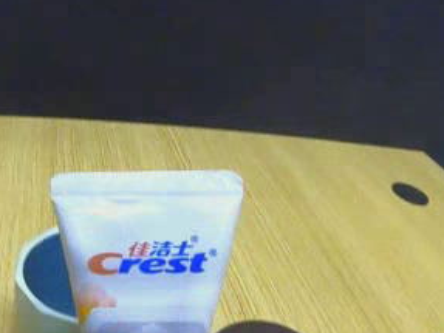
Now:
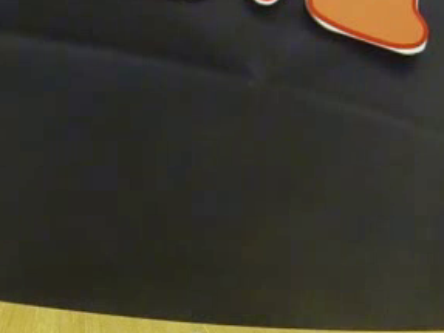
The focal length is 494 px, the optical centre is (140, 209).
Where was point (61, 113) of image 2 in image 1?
out of view
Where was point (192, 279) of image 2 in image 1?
[152, 93]
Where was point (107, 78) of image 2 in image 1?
out of view
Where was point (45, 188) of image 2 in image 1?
[12, 18]
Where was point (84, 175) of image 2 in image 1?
[46, 5]
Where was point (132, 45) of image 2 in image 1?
out of view
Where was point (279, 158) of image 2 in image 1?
out of view
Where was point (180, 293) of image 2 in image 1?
[141, 106]
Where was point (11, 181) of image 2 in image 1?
out of view
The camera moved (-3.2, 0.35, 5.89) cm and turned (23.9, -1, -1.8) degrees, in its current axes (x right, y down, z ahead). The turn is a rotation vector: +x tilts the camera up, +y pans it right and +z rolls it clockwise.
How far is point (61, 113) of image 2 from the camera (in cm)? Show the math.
In image 1: out of view, so can't triangulate
Estimated depth ~ 47.0 cm
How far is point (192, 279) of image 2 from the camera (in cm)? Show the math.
In image 1: (152, 93)
Lens distortion: too large to triangulate
Estimated depth ~ 53.9 cm
